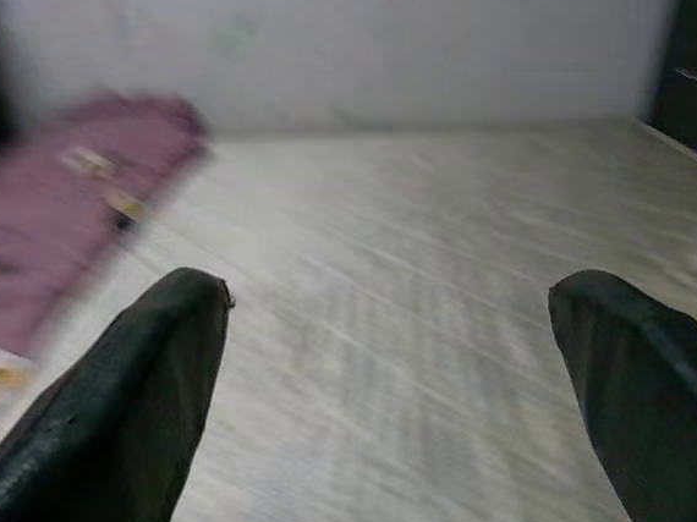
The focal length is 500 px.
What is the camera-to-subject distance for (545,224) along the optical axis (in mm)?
923

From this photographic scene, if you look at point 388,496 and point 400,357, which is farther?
point 400,357

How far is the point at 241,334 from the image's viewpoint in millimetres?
700

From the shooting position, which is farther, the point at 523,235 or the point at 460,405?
the point at 523,235

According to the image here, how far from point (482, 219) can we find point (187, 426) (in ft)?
3.009

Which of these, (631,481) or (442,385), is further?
(442,385)

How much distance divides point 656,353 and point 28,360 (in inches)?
30.64

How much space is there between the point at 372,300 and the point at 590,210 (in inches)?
19.76

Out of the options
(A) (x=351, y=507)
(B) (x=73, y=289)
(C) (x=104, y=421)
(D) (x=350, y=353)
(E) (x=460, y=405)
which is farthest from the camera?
(B) (x=73, y=289)

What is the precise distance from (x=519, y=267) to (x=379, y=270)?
22.6 cm

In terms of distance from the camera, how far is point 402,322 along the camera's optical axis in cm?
70.2

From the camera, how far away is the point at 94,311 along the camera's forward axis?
2.534ft

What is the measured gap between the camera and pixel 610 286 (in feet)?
0.292

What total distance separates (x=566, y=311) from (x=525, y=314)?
0.640m

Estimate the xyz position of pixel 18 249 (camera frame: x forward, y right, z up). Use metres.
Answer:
(0.914, -0.599, 0.020)

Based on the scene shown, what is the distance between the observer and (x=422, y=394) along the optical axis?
586mm

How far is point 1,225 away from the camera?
998 mm

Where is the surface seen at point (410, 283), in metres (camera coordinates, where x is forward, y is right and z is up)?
(0.782, 0.096, -0.034)

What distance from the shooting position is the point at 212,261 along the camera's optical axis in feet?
2.871

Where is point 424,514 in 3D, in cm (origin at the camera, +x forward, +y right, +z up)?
(46.1, 7.0, -23.3)

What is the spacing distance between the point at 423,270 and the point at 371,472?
0.380 m

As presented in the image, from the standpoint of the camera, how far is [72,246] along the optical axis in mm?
902

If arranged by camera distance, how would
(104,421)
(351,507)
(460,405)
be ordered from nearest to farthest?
(104,421)
(351,507)
(460,405)
